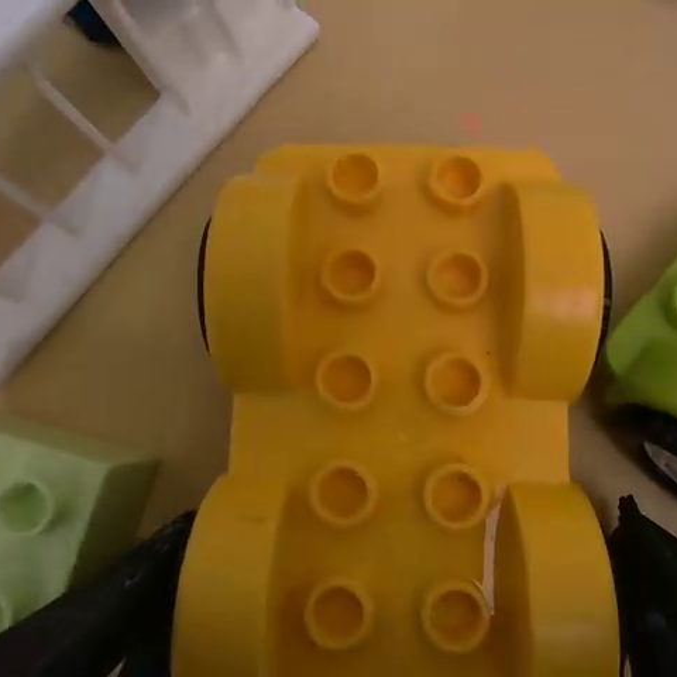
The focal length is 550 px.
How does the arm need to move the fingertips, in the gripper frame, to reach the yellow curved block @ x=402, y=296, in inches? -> 0.0 inches left, then 1.7 inches up, then 0.2 inches forward
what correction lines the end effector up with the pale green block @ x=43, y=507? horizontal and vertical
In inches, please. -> 2.1 inches left, then 0.6 inches up
